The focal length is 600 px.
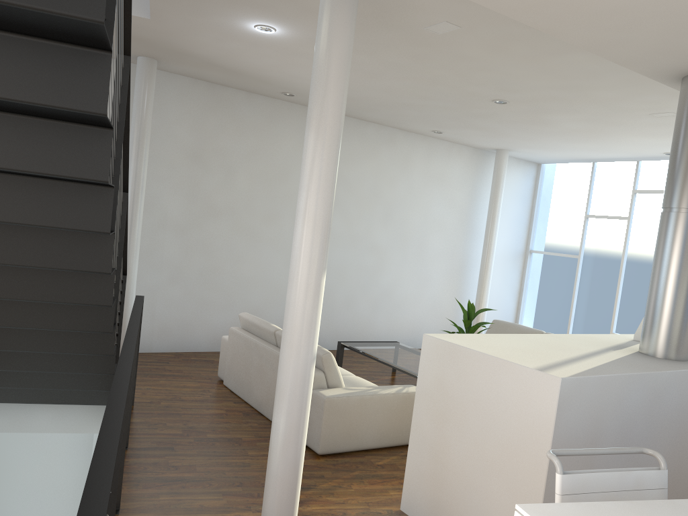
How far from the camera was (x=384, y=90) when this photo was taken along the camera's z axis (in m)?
4.72

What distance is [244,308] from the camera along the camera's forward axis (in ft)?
18.6

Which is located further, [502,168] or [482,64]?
[502,168]

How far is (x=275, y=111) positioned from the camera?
5.57 metres

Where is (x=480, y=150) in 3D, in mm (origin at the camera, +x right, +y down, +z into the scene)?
(1613, -1455, 7060)

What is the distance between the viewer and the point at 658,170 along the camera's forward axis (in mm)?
6395

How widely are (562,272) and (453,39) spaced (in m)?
4.65

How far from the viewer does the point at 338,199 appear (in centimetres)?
607

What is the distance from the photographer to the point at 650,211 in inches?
254

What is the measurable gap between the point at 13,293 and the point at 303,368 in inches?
48.0

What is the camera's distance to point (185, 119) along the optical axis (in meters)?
5.13

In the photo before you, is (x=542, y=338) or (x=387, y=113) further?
(x=387, y=113)

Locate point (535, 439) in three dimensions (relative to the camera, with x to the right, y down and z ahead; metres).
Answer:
(0.71, 0.61, 2.20)

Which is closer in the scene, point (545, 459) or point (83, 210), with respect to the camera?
point (83, 210)

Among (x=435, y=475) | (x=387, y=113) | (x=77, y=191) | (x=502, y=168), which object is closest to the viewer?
(x=77, y=191)

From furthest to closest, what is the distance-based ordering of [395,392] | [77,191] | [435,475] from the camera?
[395,392]
[435,475]
[77,191]

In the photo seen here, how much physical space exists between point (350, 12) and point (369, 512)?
7.04 ft

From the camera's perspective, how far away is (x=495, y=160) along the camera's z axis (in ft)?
22.7

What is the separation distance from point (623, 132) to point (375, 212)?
8.10ft

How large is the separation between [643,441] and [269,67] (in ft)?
11.4

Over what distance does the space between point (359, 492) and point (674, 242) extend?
1.94 m

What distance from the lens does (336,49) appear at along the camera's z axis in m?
2.25

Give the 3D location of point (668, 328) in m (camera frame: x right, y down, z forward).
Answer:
(1.55, 0.26, 2.85)
